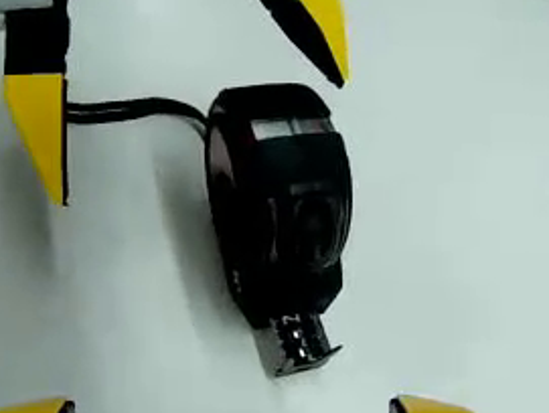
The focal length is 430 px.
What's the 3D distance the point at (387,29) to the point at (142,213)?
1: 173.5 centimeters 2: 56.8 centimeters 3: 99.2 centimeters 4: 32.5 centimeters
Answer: 4
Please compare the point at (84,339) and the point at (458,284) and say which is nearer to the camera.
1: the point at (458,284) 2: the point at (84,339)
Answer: 2
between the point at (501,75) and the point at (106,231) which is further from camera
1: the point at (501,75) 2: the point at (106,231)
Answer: 1
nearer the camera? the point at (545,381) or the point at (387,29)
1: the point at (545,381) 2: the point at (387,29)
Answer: 1
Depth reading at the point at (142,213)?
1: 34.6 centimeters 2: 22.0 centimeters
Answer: 2
